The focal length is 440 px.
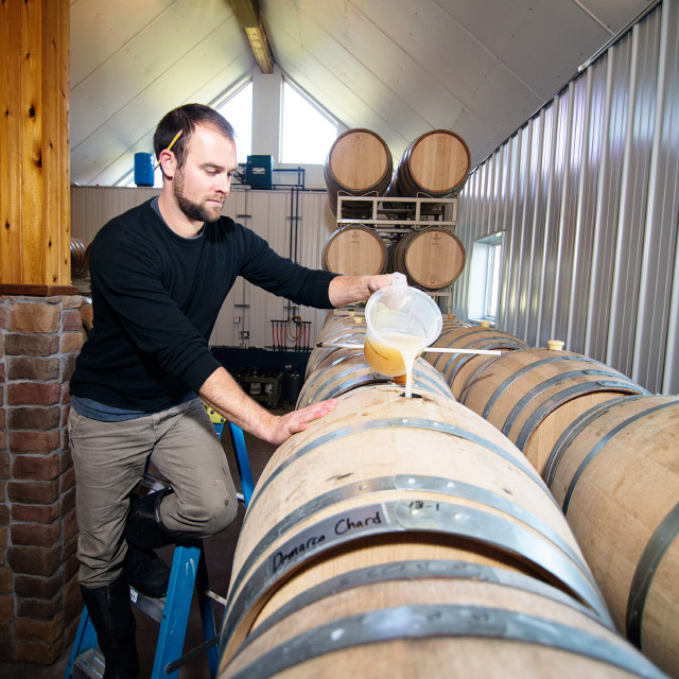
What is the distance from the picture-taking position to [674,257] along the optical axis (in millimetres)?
2246

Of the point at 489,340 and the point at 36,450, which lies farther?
the point at 489,340

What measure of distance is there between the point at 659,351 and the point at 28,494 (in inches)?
130

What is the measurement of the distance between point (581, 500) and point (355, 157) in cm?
378

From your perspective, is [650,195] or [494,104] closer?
[650,195]

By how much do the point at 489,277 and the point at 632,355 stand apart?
11.4ft

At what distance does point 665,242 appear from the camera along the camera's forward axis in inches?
91.0

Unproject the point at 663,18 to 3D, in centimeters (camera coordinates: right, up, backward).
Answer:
(172, 170, -232)

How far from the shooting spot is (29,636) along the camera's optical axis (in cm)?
222

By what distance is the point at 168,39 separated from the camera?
6.81 m

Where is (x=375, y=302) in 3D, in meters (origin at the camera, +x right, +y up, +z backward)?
(0.12, 0.12, -1.47)

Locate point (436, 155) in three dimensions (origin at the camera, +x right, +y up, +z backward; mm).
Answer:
(893, 1693, -4027)

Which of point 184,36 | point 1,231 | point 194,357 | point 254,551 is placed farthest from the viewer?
point 184,36

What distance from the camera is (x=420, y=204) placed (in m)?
4.35

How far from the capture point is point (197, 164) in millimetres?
1602

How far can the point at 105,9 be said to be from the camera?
5.44m

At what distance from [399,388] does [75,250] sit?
677 centimetres

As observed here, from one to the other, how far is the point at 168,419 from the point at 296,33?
7.82 meters

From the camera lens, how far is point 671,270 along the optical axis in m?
2.26

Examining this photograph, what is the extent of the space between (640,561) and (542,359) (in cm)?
103

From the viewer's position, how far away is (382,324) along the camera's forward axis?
1.51m

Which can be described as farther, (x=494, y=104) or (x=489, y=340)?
(x=494, y=104)

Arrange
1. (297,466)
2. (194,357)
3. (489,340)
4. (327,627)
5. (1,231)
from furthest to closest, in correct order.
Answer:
(489,340) → (1,231) → (194,357) → (297,466) → (327,627)
